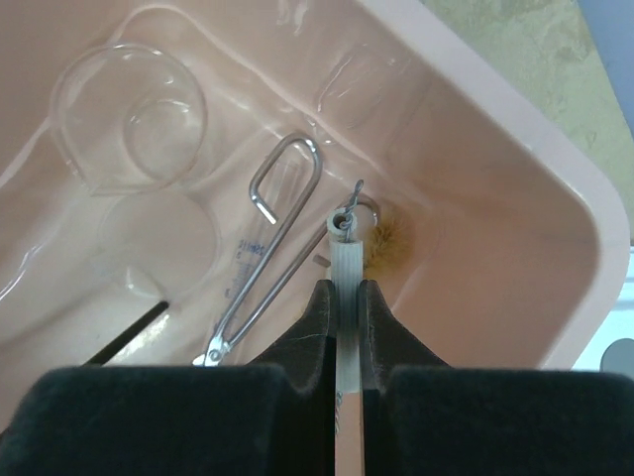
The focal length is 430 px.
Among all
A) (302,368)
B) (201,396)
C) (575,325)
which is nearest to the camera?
(201,396)

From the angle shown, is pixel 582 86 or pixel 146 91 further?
pixel 582 86

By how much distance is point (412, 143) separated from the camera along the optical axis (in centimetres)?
16.5

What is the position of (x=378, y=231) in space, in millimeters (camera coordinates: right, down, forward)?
(36, -4, 248)

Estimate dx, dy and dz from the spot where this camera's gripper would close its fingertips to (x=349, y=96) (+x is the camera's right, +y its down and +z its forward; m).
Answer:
(0.001, -0.072, 0.016)

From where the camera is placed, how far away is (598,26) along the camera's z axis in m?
0.273

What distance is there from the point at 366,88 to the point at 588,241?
8.8cm

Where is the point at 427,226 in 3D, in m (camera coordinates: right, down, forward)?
(0.060, -0.006, 0.228)

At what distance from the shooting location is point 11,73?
0.767ft

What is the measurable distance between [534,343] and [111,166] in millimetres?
217

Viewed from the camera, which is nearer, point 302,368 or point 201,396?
point 201,396

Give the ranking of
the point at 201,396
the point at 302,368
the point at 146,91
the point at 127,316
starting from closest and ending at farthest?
1. the point at 201,396
2. the point at 302,368
3. the point at 146,91
4. the point at 127,316

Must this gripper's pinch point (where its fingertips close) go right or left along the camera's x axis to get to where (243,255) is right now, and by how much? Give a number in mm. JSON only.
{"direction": "left", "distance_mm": 52}

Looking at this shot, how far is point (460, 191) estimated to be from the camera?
0.577 feet

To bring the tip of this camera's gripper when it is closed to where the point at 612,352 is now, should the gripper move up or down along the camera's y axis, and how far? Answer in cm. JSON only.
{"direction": "down", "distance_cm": 5.9}

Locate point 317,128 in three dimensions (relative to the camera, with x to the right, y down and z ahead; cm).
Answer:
(0.1, -5.6, 22.2)

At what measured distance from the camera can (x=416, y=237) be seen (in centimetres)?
23.3

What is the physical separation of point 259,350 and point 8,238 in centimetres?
13.9

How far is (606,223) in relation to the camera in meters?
0.120

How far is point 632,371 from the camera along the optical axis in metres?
0.270

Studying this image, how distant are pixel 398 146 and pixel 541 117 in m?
0.069

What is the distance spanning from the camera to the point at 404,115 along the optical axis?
14.8 centimetres

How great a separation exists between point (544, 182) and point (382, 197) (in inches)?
4.79

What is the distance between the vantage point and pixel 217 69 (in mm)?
219

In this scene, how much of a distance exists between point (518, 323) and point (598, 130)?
0.208 m

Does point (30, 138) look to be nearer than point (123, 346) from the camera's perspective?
Yes

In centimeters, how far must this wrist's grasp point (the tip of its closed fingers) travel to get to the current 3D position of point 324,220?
10.3
